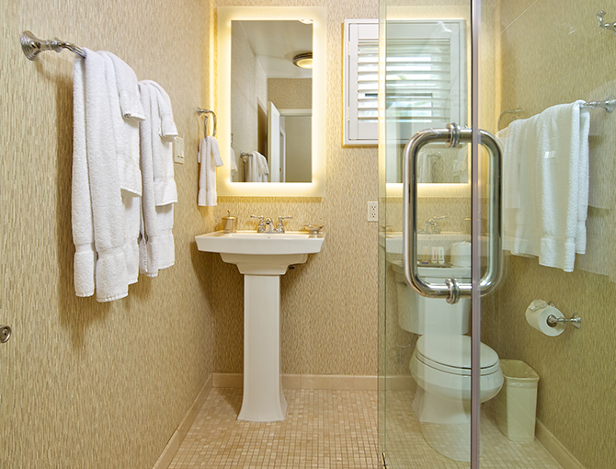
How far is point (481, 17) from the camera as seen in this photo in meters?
0.55

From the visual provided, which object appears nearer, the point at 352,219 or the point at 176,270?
the point at 176,270

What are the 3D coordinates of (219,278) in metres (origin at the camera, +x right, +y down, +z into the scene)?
(-0.52, 0.25, 2.41)

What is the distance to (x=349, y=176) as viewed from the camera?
2359mm

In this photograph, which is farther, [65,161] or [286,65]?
[286,65]

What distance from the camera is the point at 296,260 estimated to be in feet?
6.60

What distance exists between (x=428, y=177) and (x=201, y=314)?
1.76 metres

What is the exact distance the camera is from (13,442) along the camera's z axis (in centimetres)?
86

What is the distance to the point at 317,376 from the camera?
2.42 metres

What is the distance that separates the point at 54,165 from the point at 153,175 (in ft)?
1.11

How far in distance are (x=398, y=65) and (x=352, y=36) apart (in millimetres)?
1508

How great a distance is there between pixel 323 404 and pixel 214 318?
2.58 ft

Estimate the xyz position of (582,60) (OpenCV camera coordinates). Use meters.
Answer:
(0.25, -0.16, 0.38)

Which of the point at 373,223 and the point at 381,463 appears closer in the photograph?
the point at 381,463

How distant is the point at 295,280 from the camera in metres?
2.40

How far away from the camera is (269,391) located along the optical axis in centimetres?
204

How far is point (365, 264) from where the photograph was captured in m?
2.37

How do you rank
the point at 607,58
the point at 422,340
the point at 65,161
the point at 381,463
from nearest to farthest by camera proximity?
the point at 607,58, the point at 422,340, the point at 65,161, the point at 381,463

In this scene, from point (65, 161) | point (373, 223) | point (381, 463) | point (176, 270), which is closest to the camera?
point (65, 161)

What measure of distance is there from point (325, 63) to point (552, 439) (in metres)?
2.27

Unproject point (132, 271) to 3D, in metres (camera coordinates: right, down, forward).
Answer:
(-0.51, 0.11, 1.20)

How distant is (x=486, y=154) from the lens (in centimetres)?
54

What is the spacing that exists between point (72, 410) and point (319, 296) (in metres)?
1.50
